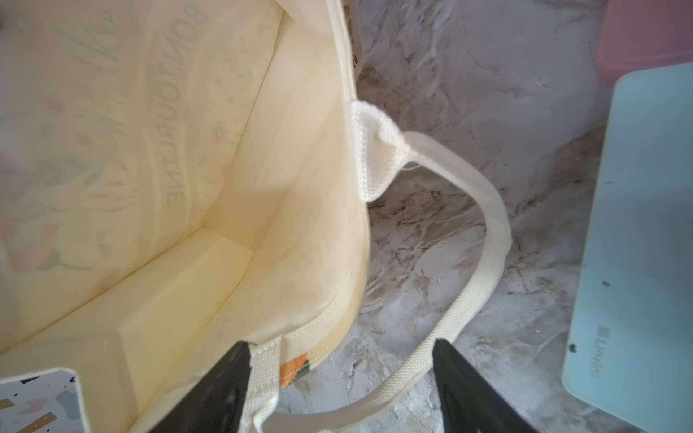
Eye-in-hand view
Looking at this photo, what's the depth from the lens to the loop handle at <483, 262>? 20.7 cm
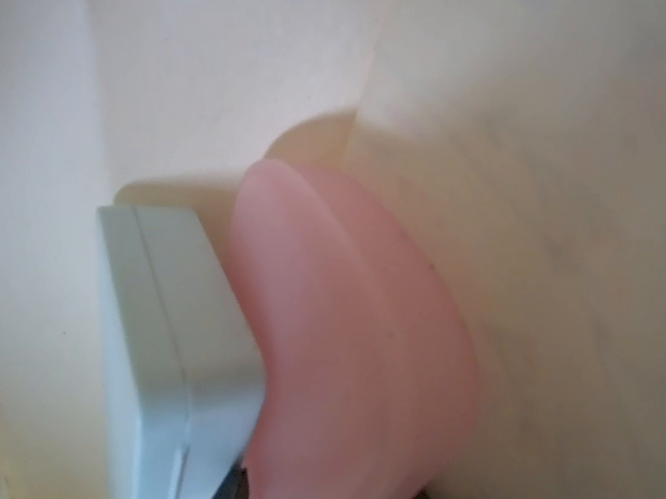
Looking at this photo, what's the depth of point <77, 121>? 9.1 cm
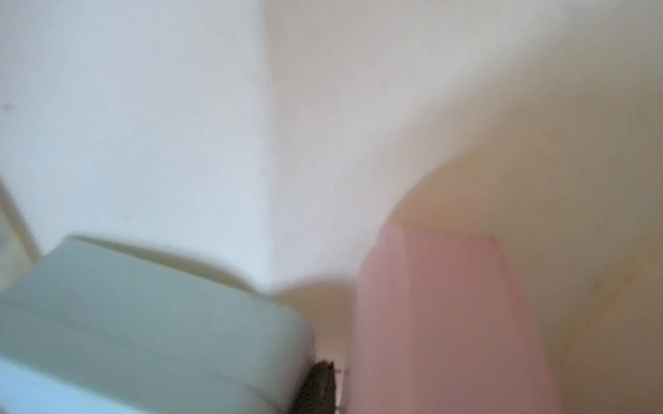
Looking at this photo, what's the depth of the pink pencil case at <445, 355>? 6.8 cm
